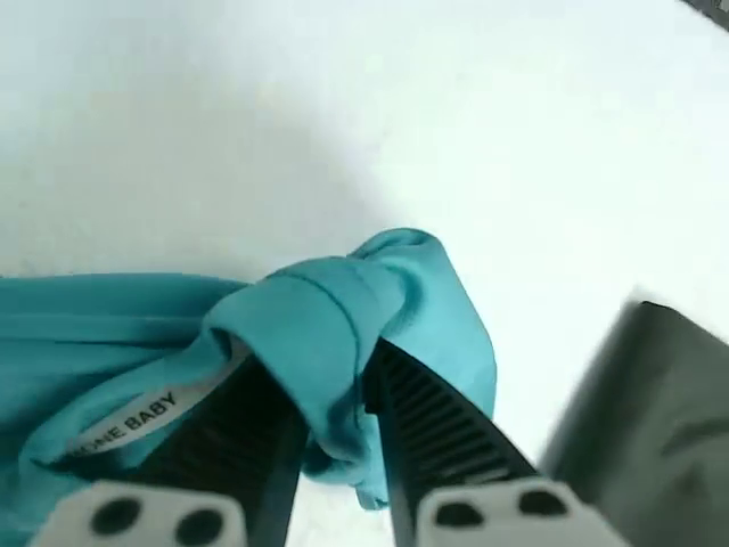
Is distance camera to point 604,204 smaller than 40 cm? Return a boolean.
True
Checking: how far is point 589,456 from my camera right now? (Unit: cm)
Approximately 22.0 cm
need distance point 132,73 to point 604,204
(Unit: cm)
Approximately 22.0 cm
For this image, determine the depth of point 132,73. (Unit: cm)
Approximately 21.8 cm
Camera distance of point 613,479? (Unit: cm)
Approximately 21.8 cm
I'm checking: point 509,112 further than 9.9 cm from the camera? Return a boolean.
True
